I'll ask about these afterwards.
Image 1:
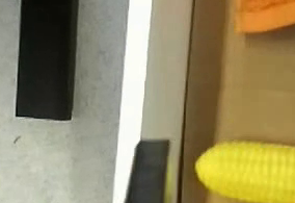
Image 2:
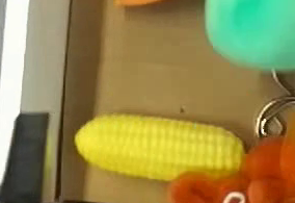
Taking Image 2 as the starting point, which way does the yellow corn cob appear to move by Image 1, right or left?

right

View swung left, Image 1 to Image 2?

no

